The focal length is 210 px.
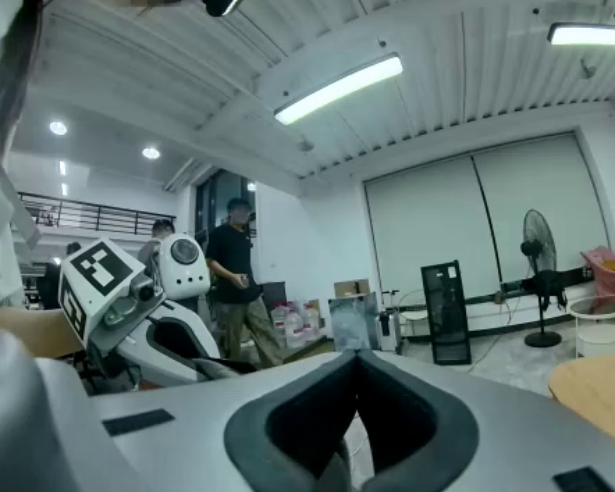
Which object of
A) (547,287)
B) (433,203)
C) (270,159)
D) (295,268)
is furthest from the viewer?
(295,268)

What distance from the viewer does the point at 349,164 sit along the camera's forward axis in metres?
3.442

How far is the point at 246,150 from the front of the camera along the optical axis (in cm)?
299.6

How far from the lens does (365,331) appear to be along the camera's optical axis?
2.505m

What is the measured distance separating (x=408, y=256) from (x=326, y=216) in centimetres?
158.8

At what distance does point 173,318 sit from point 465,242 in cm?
330.5

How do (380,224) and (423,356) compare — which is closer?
(423,356)

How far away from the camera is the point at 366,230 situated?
3250mm

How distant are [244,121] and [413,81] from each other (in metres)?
2.034

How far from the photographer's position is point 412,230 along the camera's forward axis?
298.6 centimetres

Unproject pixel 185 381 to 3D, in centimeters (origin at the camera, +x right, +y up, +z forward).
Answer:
(-12.2, -12.6, 17.4)

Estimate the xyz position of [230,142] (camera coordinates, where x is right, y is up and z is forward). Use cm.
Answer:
(-111.0, 141.3, 276.4)

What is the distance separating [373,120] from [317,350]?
10.891 feet

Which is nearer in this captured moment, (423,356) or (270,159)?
(423,356)

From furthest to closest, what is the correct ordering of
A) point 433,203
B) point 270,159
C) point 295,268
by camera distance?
point 295,268 > point 270,159 > point 433,203

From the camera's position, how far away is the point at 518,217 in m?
1.984

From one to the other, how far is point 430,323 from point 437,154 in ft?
8.172

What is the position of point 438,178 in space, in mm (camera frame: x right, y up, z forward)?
(2014, 1090, 2761)

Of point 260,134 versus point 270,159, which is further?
point 270,159

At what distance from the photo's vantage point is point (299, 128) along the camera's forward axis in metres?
2.635

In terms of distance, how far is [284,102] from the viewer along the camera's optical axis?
6.910ft

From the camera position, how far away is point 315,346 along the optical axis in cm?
295.4

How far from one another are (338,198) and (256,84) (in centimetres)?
220.9
